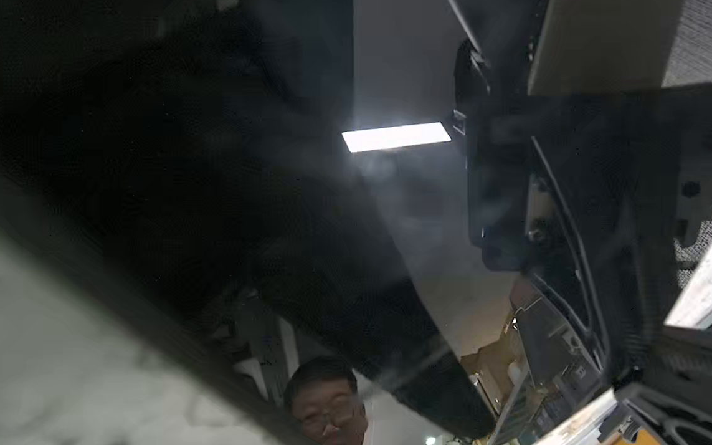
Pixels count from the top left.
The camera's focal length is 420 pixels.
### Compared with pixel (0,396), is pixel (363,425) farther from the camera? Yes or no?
yes

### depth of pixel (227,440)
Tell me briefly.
Roughly 56 mm.

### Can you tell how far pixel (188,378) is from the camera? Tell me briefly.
I'd say 46 mm.

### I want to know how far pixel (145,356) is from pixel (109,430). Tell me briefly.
That's roughly 10 mm.

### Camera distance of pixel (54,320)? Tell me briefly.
Approximately 36 mm.

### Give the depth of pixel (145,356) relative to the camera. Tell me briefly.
Pixel (145,356) sits about 42 mm away.

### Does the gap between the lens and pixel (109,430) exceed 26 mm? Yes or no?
yes

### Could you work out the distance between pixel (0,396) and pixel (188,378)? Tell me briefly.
About 14 mm.

